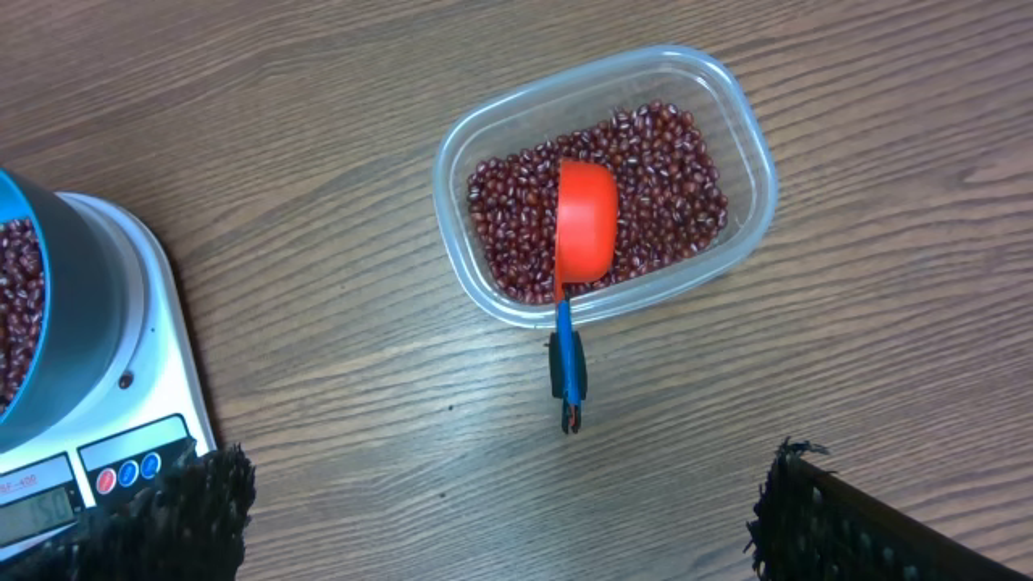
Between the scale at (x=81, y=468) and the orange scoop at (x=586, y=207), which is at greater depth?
That's the scale.
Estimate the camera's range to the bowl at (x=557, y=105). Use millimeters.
Estimated at 272 millimeters.
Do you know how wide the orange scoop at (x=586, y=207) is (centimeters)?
I'd put it at 2.9 centimeters.
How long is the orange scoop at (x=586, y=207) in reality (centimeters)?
It's about 5.8 centimeters long.
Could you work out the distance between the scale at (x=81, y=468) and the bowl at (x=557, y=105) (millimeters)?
Estimated: 345 millimeters.
